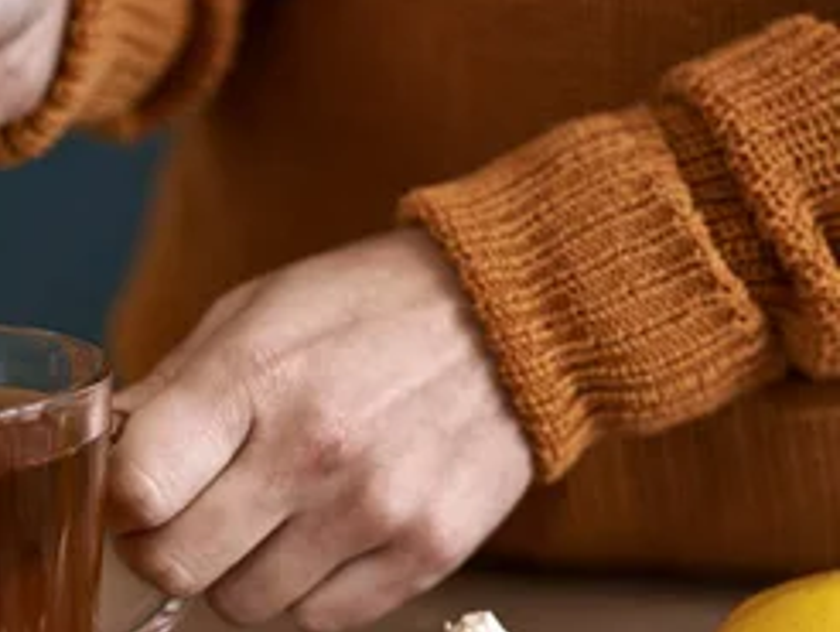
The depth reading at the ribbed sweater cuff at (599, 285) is 91.3 centimetres.
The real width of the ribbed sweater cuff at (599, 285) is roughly 7.5 centimetres.
